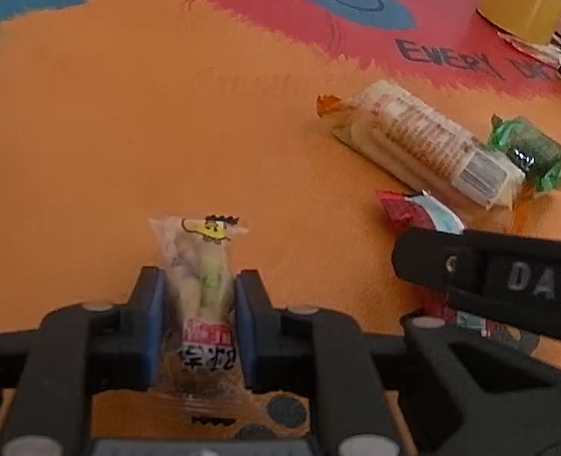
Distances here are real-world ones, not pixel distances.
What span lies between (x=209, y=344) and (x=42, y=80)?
0.154m

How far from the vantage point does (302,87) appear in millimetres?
286

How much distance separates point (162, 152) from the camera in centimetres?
21.8

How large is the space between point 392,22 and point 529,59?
0.459 feet

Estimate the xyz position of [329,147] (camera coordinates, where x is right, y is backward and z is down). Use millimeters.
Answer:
(22, -255, -35)

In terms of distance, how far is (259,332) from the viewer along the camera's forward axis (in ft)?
0.366

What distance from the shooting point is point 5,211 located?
0.174 meters

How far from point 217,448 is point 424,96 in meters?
0.290

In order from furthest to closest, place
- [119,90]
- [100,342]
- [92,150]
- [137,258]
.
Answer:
[119,90] → [92,150] → [137,258] → [100,342]

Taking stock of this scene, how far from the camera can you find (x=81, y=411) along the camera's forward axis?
0.229ft

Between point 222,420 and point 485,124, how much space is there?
0.251m

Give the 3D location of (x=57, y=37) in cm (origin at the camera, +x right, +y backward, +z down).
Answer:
(-10.7, -25.2, -9.1)

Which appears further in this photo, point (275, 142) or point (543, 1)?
point (543, 1)

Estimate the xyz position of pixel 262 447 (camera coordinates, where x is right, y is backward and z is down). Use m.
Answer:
(-0.001, -0.065, 0.026)

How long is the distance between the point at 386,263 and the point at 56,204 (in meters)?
0.121

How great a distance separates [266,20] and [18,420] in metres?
0.304

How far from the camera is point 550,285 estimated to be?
105mm

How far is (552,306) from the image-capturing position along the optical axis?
0.342 ft

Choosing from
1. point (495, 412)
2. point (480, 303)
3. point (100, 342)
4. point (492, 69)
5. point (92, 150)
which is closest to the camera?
point (495, 412)

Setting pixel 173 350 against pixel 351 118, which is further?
pixel 351 118

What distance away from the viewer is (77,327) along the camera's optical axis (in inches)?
3.70

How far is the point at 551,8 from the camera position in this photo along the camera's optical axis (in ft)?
1.460

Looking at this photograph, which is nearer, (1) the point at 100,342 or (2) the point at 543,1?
(1) the point at 100,342
